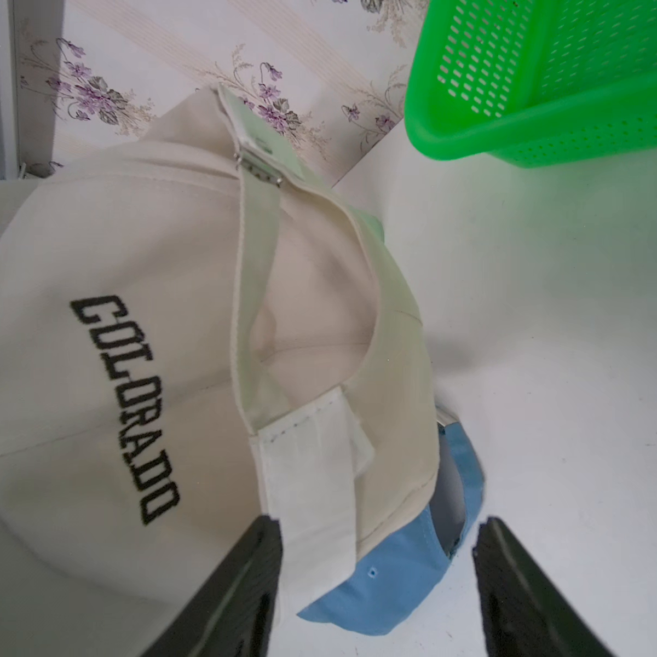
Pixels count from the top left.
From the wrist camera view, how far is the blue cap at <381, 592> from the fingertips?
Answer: 183 mm
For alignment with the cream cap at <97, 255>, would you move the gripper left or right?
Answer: left
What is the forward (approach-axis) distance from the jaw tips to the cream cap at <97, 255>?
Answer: 65 mm
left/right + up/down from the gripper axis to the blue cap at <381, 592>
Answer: right by 6 mm; down by 164 mm
